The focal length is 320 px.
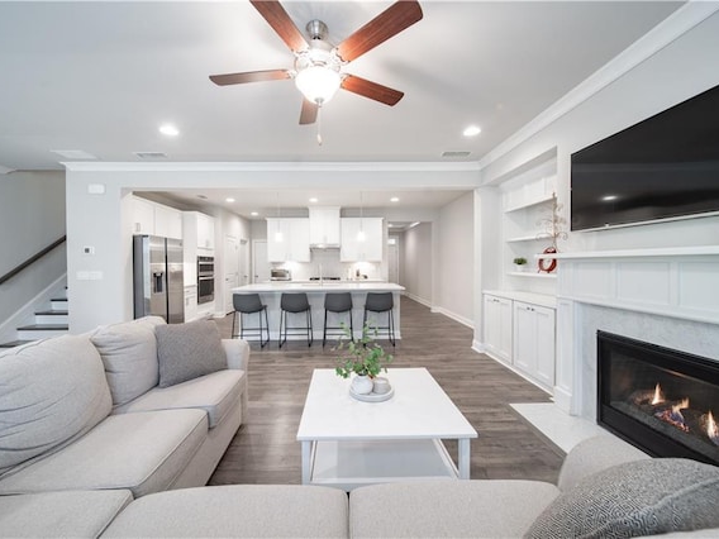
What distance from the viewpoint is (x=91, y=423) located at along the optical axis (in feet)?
4.91

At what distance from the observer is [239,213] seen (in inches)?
325

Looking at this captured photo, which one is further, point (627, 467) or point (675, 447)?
point (675, 447)

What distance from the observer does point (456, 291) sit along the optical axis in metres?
7.01

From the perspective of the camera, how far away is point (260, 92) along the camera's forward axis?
2.58m

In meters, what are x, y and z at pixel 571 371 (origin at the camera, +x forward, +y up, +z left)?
(2.66, -0.83, -1.73)

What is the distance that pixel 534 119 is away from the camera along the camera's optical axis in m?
3.20

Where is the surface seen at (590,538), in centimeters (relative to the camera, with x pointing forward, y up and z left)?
(65, -54, -46)

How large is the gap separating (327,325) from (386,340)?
102cm

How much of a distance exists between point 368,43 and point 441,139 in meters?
2.17

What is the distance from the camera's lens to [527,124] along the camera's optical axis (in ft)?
10.9

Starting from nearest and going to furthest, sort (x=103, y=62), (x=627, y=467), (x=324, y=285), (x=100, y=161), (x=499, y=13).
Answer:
(x=627, y=467), (x=499, y=13), (x=103, y=62), (x=100, y=161), (x=324, y=285)

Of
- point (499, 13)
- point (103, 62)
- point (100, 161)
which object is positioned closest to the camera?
point (499, 13)

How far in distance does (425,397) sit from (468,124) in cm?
271

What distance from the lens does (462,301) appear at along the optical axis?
6.66 metres

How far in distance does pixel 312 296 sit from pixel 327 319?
0.46m

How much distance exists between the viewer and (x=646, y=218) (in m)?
2.04

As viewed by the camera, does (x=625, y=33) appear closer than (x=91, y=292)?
Yes

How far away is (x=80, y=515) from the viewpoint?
986mm

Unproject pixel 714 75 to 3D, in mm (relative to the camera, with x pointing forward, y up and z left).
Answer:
(1730, 1017, -1853)

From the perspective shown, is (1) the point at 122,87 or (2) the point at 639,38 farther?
(1) the point at 122,87

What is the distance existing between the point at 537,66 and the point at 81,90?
3523 millimetres

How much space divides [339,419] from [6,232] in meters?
5.69
